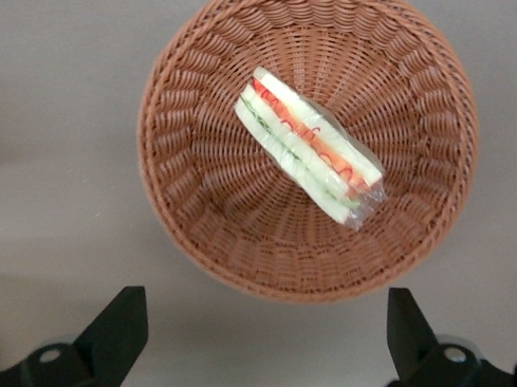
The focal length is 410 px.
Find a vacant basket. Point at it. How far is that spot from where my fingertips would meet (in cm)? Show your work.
Where the fingertips would meet: at (270, 293), depth ≈ 16.3 cm
Vacant basket: at (344, 40), depth ≈ 37.0 cm
Forward = object depth − fingertip depth = 37.0 − 16.3 = 20.7 cm
Right of the fingertips ≈ 5.1 cm
Down from the fingertips ≈ -16.2 cm
Total distance = √(forward² + right² + down²) = √(20.7² + 5.1² + (-16.2)²) = 26.8 cm
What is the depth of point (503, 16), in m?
0.38
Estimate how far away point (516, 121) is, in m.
0.40
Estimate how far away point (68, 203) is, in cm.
42.4
